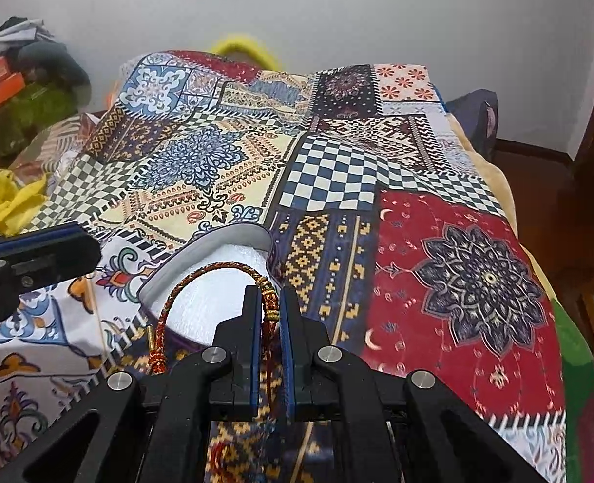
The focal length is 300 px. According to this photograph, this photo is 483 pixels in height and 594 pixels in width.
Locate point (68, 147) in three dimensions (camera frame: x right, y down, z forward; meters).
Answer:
(-0.736, -0.299, 0.735)

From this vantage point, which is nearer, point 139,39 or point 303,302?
point 303,302

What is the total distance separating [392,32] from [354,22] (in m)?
0.168

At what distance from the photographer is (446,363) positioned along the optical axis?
15.1 centimetres

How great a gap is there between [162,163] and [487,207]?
370mm

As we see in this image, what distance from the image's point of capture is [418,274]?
20.0 cm

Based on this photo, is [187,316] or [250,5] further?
[250,5]

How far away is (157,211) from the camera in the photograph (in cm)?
24.8

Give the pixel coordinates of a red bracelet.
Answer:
(225, 272)

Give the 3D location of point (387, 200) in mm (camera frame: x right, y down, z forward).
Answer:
(81, -35, 261)

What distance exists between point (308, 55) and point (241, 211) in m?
1.188

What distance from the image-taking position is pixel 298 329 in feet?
0.311

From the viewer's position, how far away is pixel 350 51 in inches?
43.99

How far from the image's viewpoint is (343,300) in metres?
0.196

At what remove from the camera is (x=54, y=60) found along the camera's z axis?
939 millimetres

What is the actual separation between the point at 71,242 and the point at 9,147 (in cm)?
174.0

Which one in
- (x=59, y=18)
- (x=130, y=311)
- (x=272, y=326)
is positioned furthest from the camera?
(x=59, y=18)

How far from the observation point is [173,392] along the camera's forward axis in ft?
0.204
